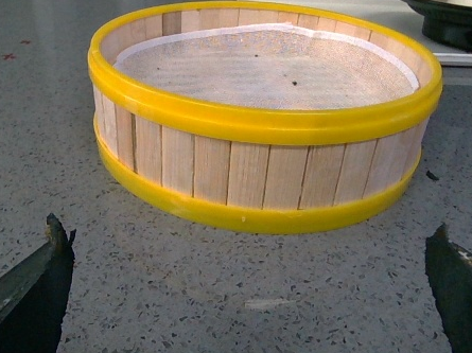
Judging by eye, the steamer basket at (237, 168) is 194 mm from the camera.
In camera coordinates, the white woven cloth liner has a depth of 339 mm.
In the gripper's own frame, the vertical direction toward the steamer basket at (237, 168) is down.
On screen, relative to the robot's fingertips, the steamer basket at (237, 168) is higher.
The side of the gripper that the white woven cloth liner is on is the right.
